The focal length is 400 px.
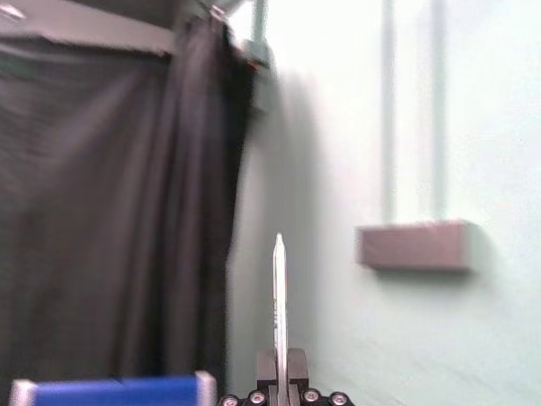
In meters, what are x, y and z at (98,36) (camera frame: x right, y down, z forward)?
(-1.068, -1.030, 2.445)

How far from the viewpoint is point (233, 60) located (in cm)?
134.8

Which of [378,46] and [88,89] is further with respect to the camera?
[88,89]

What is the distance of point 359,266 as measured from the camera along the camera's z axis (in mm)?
957

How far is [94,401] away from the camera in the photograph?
589mm

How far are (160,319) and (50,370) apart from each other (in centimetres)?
38.4

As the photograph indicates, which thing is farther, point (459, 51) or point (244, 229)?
point (244, 229)

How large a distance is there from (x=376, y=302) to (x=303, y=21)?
0.916 metres

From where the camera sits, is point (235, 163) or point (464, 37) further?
point (235, 163)

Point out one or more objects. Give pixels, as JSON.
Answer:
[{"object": "glass rod", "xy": [279, 302]}]

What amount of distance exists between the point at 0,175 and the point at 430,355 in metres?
1.304

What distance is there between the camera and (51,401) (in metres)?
0.567

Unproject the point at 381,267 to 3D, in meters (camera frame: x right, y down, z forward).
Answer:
(0.248, 0.146, 0.895)

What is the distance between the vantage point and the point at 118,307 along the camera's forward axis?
1209 millimetres

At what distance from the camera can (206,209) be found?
1.063m

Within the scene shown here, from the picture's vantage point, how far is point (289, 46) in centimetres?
137.3

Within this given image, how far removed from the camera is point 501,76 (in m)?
0.705

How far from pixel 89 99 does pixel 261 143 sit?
608 millimetres
